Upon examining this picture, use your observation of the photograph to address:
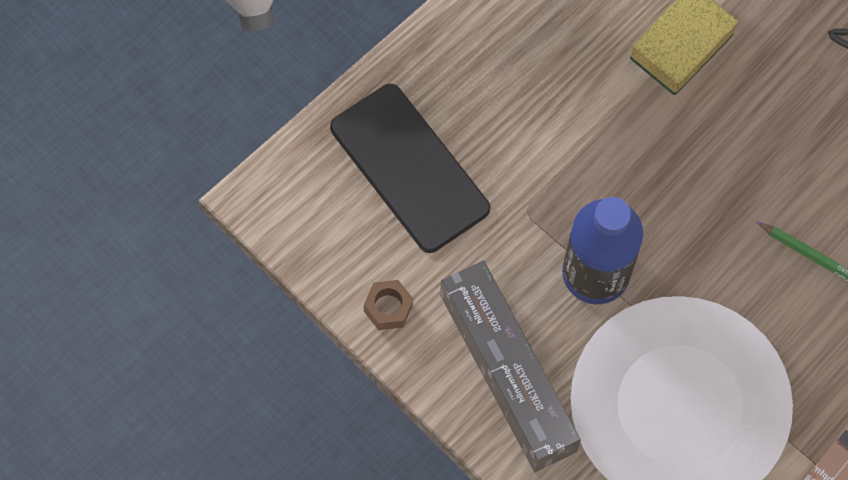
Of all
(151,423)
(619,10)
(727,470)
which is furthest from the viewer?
(151,423)

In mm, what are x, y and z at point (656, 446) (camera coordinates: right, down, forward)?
(204, 181, 2361)

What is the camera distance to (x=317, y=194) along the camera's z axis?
2.439 meters

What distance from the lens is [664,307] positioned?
2396mm

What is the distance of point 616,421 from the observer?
2.366 m

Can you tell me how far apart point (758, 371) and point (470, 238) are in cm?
28.4

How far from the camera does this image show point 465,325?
2359 mm

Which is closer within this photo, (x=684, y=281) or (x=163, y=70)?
(x=684, y=281)

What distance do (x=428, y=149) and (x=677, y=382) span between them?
1.019 feet

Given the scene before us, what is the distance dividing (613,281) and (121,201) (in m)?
1.109

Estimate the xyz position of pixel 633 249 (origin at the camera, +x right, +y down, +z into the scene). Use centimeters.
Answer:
(18.0, 0.8, 231.2)

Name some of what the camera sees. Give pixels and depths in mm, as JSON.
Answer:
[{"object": "box", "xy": [509, 366], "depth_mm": 2346}, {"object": "plate", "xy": [681, 394], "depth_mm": 2379}]

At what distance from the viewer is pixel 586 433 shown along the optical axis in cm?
235.3

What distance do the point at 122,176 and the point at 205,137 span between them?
114 millimetres

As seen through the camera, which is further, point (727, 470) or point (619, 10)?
point (619, 10)

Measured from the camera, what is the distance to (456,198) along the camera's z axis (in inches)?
95.81

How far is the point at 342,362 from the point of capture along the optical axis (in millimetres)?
3257

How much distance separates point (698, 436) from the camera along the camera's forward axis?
7.762 ft
